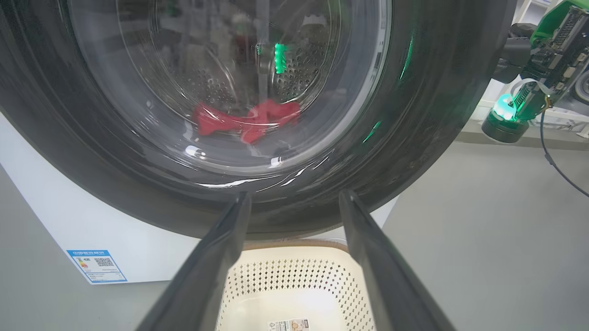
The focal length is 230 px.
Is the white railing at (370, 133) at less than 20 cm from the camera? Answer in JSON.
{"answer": null}
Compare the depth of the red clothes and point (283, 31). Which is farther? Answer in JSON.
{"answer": "red clothes"}
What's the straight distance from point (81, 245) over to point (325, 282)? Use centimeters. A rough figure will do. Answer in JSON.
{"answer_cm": 44}
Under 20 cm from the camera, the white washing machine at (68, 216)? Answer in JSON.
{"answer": false}
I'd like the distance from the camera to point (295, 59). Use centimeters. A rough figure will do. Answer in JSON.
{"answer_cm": 31}
